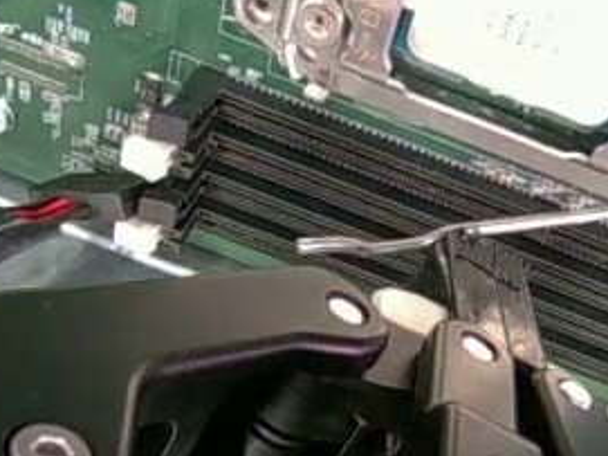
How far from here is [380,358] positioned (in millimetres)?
118

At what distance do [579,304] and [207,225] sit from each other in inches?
3.28

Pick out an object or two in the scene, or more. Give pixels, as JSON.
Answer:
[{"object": "thin wire locking lever", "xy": [382, 248]}]

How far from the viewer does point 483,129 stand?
0.541ft

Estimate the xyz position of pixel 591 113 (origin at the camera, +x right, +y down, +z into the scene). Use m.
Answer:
(0.051, -0.020, 0.155)

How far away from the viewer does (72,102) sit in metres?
0.20

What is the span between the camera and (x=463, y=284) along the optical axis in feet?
0.47

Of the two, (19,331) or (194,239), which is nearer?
(19,331)

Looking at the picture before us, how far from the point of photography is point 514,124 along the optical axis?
167 mm

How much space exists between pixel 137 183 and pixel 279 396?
0.09m

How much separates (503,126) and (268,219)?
0.190 ft

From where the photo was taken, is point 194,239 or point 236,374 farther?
point 194,239

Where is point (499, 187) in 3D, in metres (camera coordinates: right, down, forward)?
(0.039, -0.008, 0.177)

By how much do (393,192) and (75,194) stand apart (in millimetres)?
64

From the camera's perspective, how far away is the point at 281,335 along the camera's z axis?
10.5cm

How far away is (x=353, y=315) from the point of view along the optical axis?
116 millimetres

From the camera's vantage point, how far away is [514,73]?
0.510 ft
